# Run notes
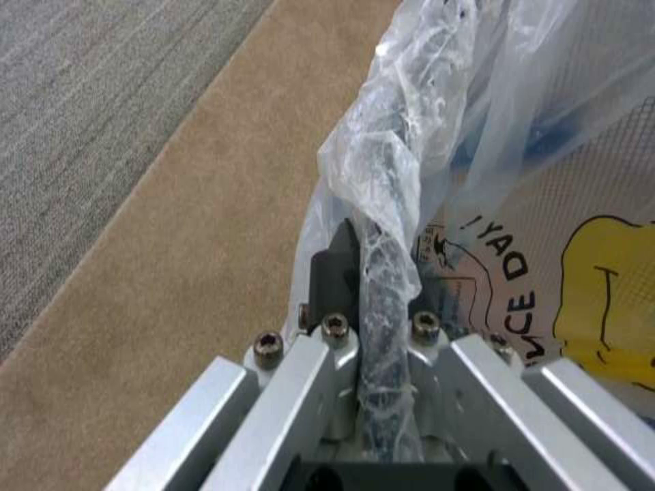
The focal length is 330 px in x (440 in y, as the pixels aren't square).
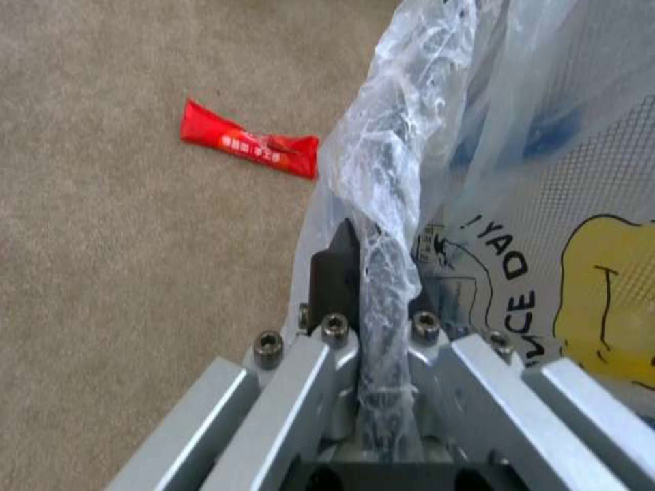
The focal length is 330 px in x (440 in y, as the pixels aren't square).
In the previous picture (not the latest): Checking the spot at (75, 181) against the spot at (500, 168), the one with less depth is the spot at (500, 168).
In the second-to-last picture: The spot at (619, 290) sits 0.193 m from the camera.
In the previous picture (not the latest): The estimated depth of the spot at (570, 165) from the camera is 0.193 m.
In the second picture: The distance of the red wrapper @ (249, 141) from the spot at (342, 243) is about 0.434 m.
